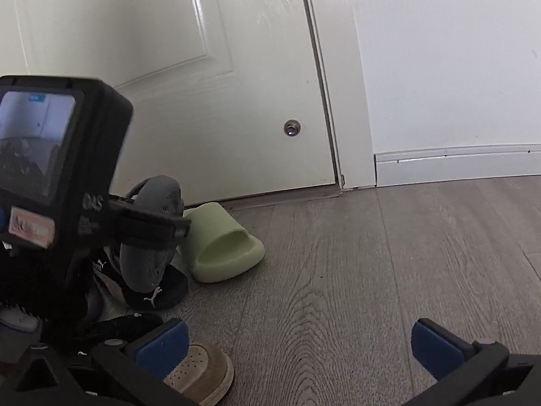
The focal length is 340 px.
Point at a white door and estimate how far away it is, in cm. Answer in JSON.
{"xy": [119, 45], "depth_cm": 50.4}
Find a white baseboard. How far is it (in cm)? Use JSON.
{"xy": [507, 163], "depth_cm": 58.1}
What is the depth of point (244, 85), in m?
0.552
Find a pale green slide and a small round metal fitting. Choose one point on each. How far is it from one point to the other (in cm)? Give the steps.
Pale green slide: pixel (224, 244), depth ≈ 48.8 cm
Small round metal fitting: pixel (293, 128), depth ≈ 59.1 cm
Gap in the image plane ≈ 22.8 cm
Depth gap = 59.1 - 48.8 = 10.3 cm
Straight-line distance = √(gap in the image plane² + depth gap²) = √(22.8² + 10.3²) = 25.0 cm
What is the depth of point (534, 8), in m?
0.411
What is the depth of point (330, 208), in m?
0.606
